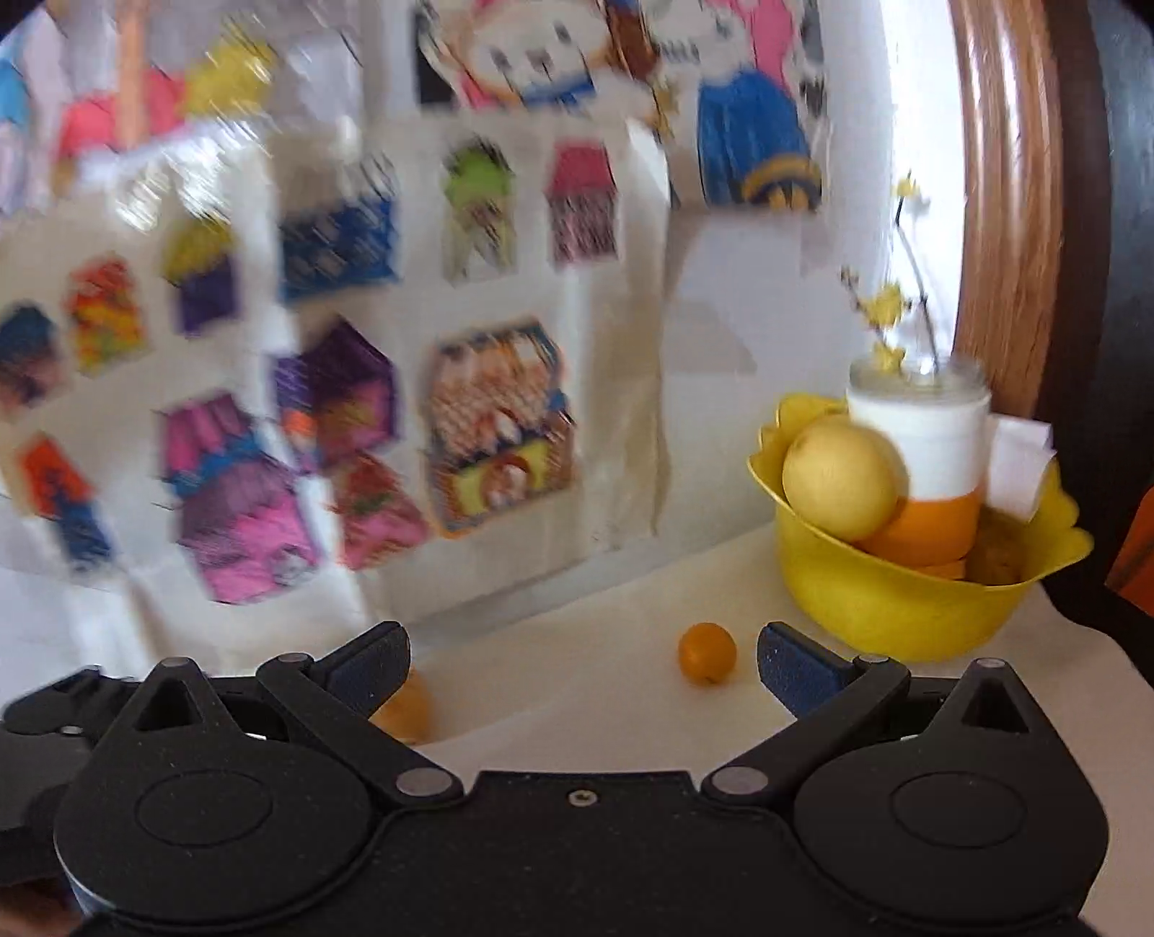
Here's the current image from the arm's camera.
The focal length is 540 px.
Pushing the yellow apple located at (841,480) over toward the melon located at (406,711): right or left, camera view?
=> Left
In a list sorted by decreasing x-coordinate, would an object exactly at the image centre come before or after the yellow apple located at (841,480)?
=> After
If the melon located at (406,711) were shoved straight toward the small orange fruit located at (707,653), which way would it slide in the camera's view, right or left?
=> Right
